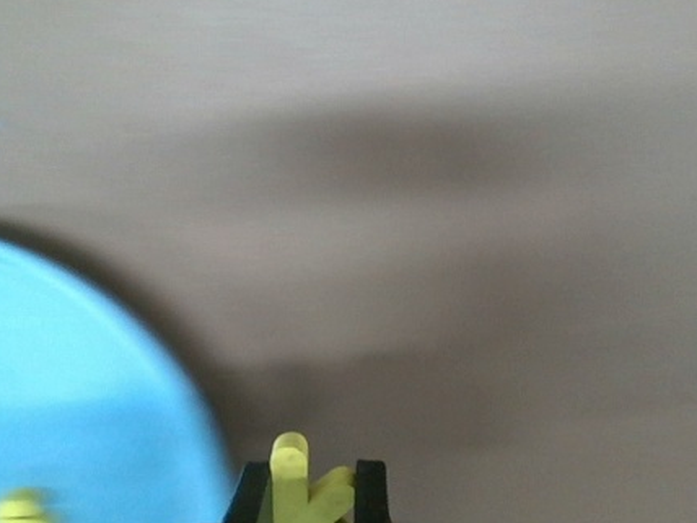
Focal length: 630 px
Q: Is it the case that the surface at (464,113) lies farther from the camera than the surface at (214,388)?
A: Nope
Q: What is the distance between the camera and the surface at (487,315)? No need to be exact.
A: 216 mm
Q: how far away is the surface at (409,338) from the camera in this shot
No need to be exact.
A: 220 mm
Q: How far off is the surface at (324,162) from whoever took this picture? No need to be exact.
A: 204 mm
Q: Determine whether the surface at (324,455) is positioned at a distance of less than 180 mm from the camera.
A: Nope
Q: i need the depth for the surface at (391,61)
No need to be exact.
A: 194 mm
